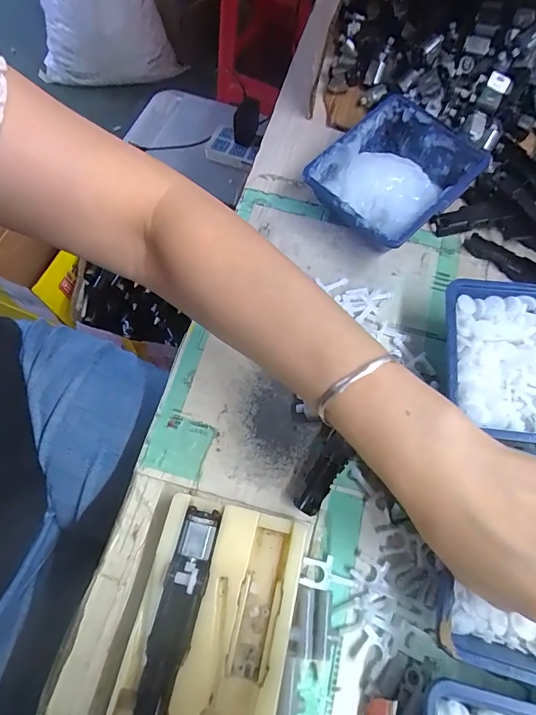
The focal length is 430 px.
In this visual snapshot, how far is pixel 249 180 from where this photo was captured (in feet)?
1.375

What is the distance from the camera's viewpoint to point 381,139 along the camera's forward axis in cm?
41.2

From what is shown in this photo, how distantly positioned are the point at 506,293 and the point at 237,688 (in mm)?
316

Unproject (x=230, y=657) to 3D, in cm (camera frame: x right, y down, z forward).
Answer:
(-2.2, 17.2, 24.5)

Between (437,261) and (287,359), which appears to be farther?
(437,261)

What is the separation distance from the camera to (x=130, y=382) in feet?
1.246

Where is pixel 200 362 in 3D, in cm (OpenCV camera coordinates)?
(-5.3, 0.4, 33.8)

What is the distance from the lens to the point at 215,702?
237 mm

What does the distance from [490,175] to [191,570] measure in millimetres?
421

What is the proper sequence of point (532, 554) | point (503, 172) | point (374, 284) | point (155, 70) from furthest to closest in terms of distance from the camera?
point (155, 70)
point (503, 172)
point (374, 284)
point (532, 554)

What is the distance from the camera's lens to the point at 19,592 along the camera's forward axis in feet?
1.120

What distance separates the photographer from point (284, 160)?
42.8cm

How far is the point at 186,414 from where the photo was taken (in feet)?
1.048

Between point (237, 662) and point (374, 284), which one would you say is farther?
point (374, 284)

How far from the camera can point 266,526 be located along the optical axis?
278 millimetres

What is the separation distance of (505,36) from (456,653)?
50.6cm

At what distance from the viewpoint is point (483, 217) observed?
395mm

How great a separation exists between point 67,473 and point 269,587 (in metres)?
0.193

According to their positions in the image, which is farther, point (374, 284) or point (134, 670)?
point (374, 284)

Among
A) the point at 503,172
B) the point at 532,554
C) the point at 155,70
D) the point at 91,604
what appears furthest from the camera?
the point at 155,70

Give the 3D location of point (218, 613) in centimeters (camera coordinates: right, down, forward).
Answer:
(-2.9, 15.1, 25.2)

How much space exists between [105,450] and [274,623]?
0.183 m

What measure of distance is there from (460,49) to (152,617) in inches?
22.08
